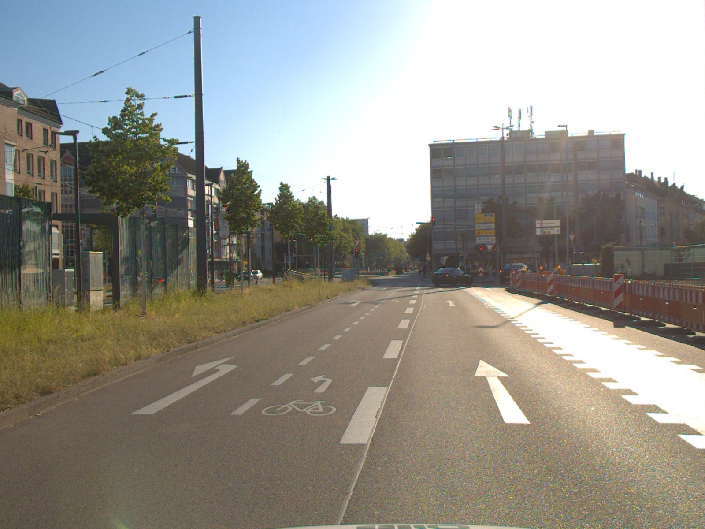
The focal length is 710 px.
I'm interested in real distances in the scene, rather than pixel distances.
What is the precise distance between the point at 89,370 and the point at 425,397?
187 inches

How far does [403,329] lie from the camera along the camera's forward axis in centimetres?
1795

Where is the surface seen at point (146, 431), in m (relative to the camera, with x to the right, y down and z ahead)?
(-1.95, 1.51, 6.84)

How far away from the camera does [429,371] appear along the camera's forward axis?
10.6 metres

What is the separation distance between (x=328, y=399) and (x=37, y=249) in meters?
10.6

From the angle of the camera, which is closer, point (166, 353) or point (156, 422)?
point (156, 422)

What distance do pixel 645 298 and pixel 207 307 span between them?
12794 millimetres

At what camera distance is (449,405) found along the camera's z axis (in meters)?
7.91

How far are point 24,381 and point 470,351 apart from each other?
7516 mm

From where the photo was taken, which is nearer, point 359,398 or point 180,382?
point 359,398

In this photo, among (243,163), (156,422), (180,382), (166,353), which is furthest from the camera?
(243,163)

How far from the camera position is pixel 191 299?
75.8 ft

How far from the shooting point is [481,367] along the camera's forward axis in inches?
435

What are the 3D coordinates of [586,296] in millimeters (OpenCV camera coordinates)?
(8839, 1150, 26608)

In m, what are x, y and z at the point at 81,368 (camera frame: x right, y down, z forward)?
(-3.65, 1.34, 9.72)

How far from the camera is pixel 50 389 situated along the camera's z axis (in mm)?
8472

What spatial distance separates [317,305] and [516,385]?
62.1 ft

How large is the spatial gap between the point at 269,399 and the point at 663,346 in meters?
8.94

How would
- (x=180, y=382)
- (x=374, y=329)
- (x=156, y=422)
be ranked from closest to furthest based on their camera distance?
1. (x=156, y=422)
2. (x=180, y=382)
3. (x=374, y=329)

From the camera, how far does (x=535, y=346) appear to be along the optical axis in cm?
1395

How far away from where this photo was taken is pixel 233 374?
10.4 meters

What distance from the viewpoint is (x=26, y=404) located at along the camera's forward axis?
7.76m

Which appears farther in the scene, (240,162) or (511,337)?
(240,162)
